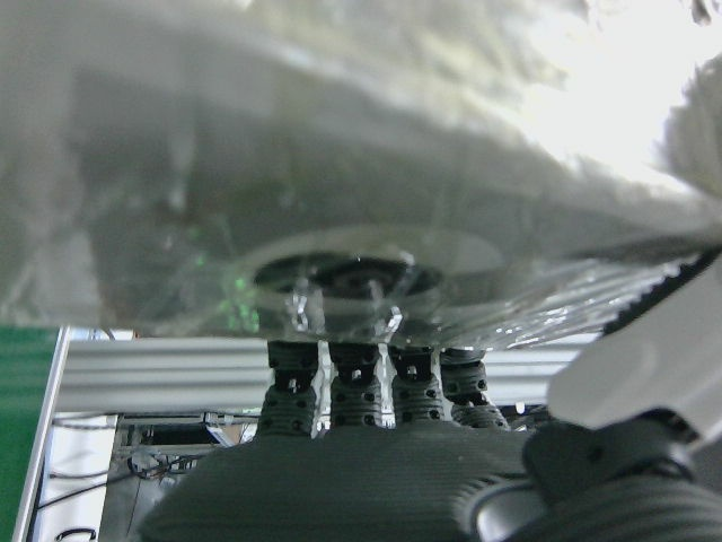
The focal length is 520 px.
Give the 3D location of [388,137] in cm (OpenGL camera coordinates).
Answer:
(0.3, 1.8, -6.9)

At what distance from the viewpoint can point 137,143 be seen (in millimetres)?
65

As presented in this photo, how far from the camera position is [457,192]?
0.07 metres

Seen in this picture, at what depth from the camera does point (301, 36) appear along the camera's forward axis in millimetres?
66

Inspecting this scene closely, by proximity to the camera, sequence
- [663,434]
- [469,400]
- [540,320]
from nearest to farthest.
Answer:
[663,434], [540,320], [469,400]

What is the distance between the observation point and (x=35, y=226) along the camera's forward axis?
7.5cm

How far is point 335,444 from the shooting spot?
9.0 centimetres

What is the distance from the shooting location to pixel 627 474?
6.5 centimetres

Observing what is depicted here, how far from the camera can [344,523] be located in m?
0.08

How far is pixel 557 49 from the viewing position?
0.08m

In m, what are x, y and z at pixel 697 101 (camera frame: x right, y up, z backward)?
(0.052, 0.027, -0.081)

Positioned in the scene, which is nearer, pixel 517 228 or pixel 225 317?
pixel 517 228

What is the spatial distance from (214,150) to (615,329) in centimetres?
6.1

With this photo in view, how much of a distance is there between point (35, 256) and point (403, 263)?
6.0 cm

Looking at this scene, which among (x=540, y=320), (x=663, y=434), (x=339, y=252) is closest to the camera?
(x=663, y=434)

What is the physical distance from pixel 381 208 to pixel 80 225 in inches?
1.73

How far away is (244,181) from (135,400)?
440 millimetres

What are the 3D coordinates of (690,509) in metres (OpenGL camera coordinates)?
(0.038, -0.027, -0.060)

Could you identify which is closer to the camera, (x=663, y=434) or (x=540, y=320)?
(x=663, y=434)

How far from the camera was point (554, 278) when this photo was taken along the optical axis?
0.10 meters

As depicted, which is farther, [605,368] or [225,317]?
[225,317]

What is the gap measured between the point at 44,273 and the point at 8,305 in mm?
17
